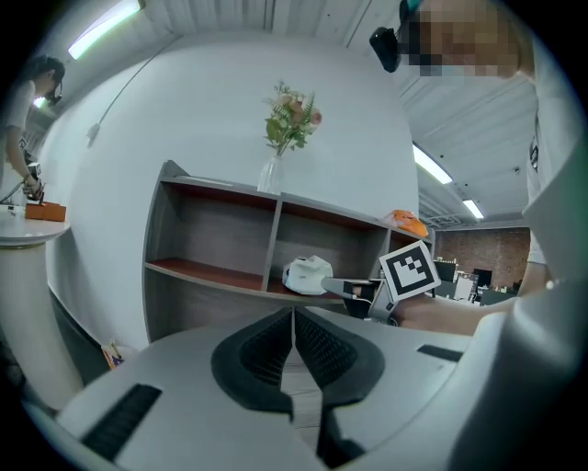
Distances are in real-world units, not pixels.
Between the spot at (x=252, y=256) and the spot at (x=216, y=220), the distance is 16 centimeters.
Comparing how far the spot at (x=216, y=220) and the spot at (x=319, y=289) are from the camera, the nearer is the spot at (x=319, y=289).
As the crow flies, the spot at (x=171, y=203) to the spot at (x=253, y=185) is 25 centimeters.
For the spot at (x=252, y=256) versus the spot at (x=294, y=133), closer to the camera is the spot at (x=294, y=133).
